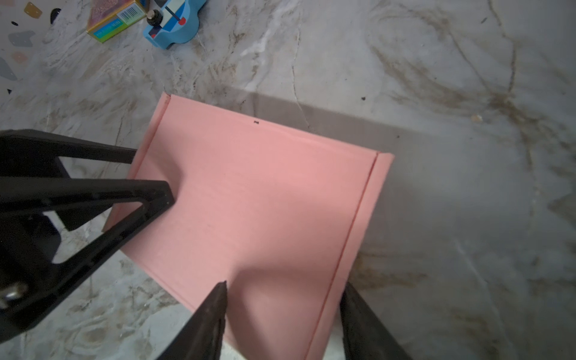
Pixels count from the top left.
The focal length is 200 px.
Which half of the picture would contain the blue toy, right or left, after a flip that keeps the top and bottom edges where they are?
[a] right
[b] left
a
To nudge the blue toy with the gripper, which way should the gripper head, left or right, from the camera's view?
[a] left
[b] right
a
